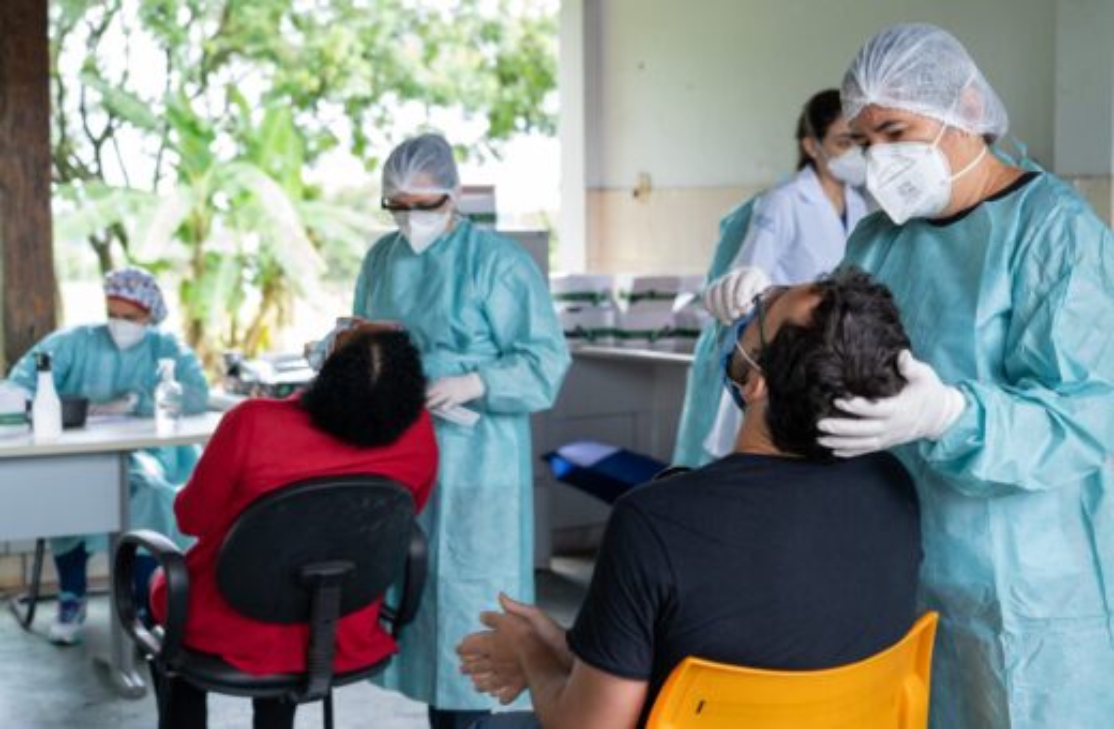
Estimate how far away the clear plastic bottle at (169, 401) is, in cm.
421.1
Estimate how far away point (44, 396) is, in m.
3.920
